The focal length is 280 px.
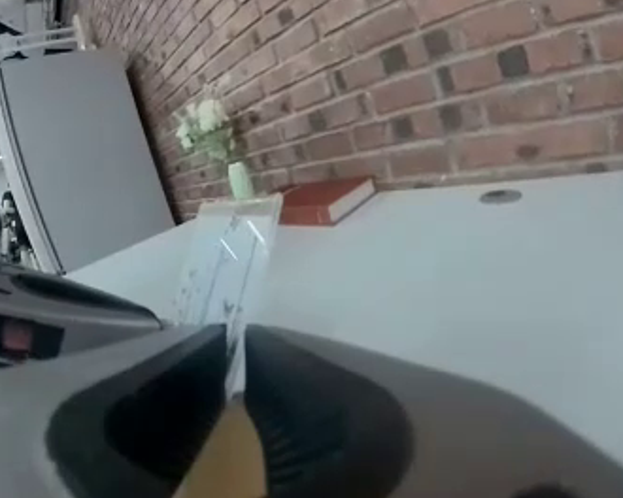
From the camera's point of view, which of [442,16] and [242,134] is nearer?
[442,16]

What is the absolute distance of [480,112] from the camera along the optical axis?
383 millimetres

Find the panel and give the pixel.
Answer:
[225, 266]

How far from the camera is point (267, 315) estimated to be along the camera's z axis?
281 millimetres

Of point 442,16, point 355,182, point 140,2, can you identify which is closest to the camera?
point 442,16

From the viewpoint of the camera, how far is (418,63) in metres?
0.392

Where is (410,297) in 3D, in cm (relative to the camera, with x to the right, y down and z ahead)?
(8.6, 4.2, 25.4)

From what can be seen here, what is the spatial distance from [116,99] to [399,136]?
1.016m

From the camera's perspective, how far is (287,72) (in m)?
0.529

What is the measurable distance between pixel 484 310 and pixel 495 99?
0.327m

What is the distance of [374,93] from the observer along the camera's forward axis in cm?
45.9

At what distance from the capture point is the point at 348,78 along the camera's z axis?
18.48 inches

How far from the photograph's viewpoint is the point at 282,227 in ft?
1.658

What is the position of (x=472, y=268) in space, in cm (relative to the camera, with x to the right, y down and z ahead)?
(14.8, 2.2, 26.0)

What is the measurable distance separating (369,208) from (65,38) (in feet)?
5.999

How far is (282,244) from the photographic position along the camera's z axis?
439 mm

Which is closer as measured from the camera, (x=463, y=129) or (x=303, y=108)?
(x=463, y=129)
